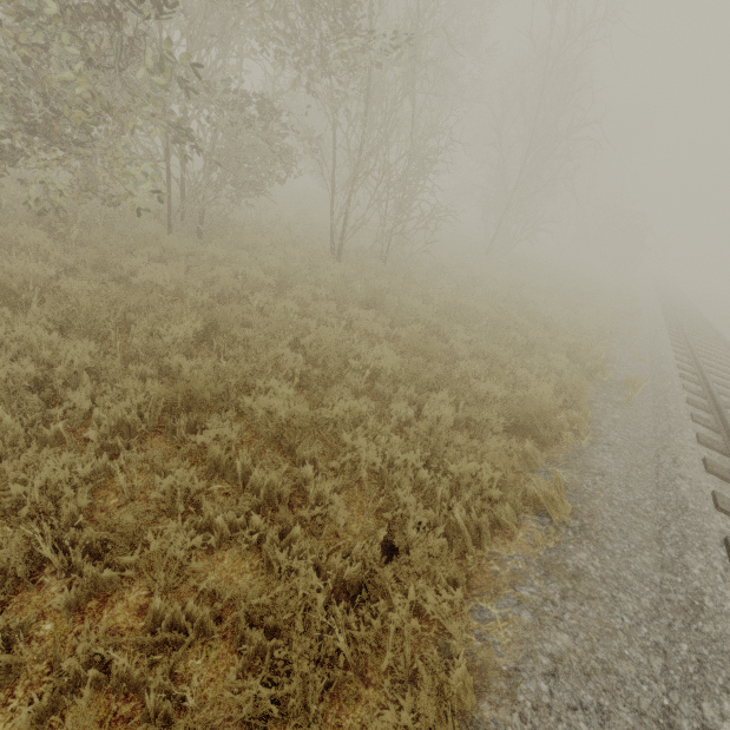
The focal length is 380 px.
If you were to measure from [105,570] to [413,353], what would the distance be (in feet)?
19.2

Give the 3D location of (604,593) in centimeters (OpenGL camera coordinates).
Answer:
(206, -197, -322)

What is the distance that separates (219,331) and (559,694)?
5694 mm

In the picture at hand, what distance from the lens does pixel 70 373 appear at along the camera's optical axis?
4256 millimetres

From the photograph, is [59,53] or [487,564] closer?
[487,564]

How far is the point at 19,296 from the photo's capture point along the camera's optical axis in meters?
5.43

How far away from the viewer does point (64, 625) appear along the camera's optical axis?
101 inches

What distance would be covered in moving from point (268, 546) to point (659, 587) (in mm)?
3553

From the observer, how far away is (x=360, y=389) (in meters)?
5.90

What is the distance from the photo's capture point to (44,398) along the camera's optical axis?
4069 millimetres

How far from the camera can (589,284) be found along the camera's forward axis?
21.3 metres

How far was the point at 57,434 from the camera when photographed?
3.71 meters

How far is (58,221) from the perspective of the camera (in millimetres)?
7486

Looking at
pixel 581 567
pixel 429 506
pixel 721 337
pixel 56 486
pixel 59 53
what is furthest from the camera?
pixel 721 337

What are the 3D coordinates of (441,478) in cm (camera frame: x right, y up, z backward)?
(88, -130, -432)

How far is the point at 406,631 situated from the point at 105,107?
7307 mm

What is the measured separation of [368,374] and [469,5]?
2523 cm

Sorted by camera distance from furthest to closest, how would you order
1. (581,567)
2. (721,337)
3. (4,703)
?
(721,337) > (581,567) > (4,703)

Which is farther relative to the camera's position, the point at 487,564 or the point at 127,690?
the point at 487,564

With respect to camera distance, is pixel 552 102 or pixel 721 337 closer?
pixel 721 337

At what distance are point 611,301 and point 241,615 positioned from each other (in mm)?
22279

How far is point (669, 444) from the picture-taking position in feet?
19.4

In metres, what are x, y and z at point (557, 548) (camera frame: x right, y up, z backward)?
(1.86, -1.78, -3.63)
